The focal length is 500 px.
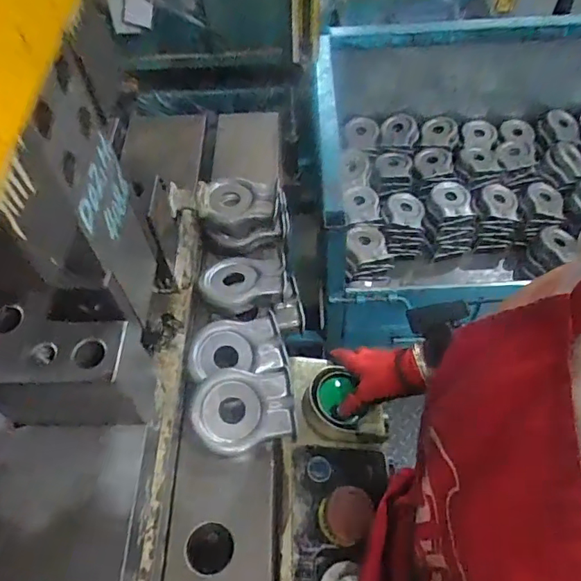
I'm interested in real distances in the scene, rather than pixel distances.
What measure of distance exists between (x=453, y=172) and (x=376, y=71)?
0.28 m

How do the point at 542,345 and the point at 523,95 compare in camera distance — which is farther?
the point at 523,95

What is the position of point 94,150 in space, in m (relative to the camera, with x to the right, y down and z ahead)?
(-0.147, -0.106, 0.380)

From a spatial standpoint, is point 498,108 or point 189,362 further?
point 498,108

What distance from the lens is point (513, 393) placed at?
274 millimetres

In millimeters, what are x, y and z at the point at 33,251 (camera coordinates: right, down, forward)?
(-190, -29, 373)

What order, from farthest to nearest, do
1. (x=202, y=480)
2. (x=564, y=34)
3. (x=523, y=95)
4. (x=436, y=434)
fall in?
1. (x=523, y=95)
2. (x=564, y=34)
3. (x=202, y=480)
4. (x=436, y=434)

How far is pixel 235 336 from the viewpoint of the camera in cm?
63.5

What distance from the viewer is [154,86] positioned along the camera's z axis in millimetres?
1639

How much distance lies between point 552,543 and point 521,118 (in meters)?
1.14

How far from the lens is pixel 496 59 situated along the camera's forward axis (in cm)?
102.8

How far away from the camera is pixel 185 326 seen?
65.0cm

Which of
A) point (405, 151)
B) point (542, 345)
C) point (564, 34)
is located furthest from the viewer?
point (405, 151)

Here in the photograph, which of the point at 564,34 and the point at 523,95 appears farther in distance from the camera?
the point at 523,95

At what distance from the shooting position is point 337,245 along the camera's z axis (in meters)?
1.12

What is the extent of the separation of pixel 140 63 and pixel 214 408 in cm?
129.9

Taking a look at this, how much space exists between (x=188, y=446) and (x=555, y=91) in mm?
1058

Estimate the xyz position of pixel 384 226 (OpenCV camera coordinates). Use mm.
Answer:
(216, -147, 1158)

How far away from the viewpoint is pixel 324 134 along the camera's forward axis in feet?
3.68

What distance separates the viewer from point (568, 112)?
113.3 cm

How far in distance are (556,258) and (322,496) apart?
0.78 meters

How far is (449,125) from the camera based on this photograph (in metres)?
1.21

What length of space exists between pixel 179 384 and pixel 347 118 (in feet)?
2.83
